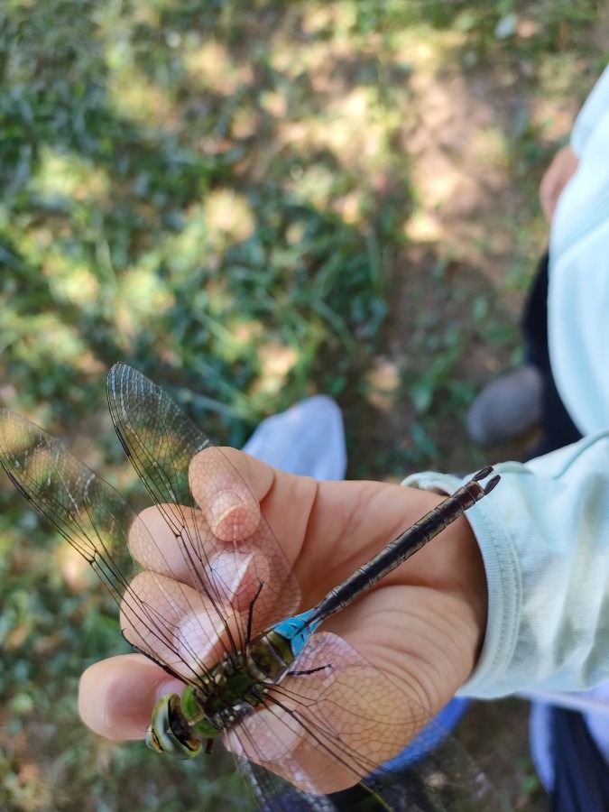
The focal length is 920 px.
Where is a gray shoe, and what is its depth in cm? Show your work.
Location: (506, 407)
Edges: (473, 439), (540, 373)
Apparent size = √((540 − 473)² + (439 − 373)²) = 94 px
True size ≈ 10.0 cm
Depth = focal length × true size ÷ apparent size = 920 × 10.0 ÷ 94 = 97.9 cm
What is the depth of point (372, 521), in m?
0.69
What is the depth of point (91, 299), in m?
1.12
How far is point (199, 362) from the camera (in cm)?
107.2
